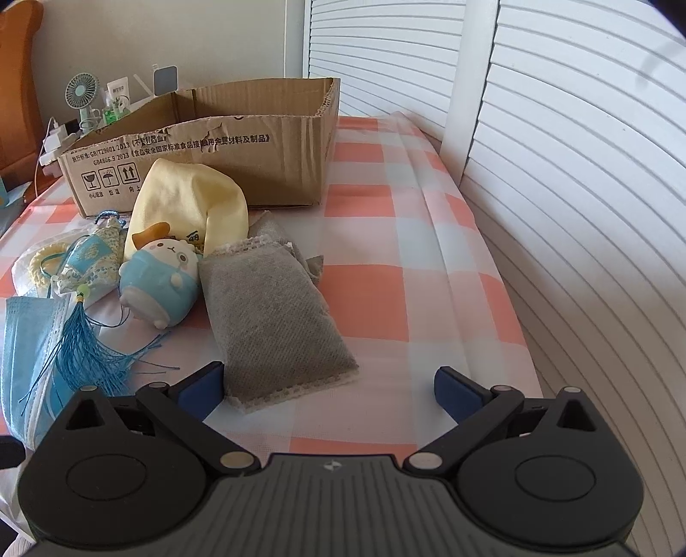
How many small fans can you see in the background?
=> One fan
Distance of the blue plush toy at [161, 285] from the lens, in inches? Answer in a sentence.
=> The distance from the camera to the blue plush toy at [161, 285] is 5.7 inches.
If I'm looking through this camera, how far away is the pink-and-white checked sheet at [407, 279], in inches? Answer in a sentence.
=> From the lens, the pink-and-white checked sheet at [407, 279] is about 7.8 inches away.
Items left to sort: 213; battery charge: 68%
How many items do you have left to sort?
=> I have 213 items left to sort.
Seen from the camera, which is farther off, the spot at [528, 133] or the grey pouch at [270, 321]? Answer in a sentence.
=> Of the spot at [528, 133] and the grey pouch at [270, 321], the one sitting further away is the spot at [528, 133].
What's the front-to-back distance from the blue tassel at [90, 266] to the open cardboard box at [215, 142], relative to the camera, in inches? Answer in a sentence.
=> The extra depth of the open cardboard box at [215, 142] over the blue tassel at [90, 266] is 1.6 inches.
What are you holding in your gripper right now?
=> Nothing, the jaws are open
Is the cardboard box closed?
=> No, the cardboard box is open at the top.
